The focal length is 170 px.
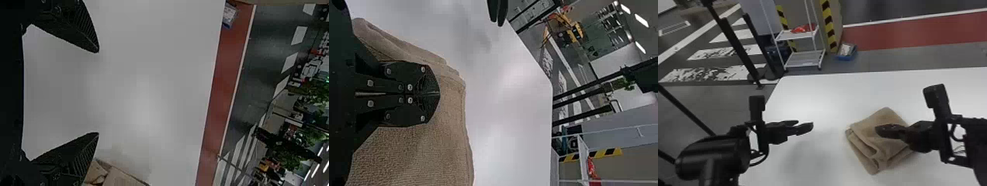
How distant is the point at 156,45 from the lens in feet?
1.026

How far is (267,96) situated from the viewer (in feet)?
16.904

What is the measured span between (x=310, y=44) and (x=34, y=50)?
1135.6 centimetres

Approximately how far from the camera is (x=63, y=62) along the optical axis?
21.3 centimetres

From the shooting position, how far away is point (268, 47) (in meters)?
3.613

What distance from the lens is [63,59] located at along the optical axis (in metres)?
0.211

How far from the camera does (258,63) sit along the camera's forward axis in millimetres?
3491

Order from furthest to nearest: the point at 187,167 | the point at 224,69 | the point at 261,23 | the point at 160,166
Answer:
the point at 261,23, the point at 224,69, the point at 187,167, the point at 160,166

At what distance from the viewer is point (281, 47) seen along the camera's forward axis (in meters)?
4.560

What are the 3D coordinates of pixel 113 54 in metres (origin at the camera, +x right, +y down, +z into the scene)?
(-0.078, -0.058, 0.258)

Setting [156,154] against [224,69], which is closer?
[156,154]

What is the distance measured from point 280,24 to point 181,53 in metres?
4.481

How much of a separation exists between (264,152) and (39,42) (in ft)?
33.357

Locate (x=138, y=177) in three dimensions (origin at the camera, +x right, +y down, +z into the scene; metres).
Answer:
(-0.064, 0.209, 0.407)

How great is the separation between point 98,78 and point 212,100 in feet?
7.781

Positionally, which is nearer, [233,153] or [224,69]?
[224,69]

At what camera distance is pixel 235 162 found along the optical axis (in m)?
4.809

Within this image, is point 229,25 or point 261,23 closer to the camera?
point 229,25

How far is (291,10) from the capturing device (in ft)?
13.254

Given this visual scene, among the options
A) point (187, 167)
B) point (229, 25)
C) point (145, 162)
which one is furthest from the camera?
point (229, 25)

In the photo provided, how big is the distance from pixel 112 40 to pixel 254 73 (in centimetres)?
378.5

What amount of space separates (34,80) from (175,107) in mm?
293

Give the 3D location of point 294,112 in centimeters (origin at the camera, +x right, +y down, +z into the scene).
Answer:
(634.2, 96.3, 812.5)
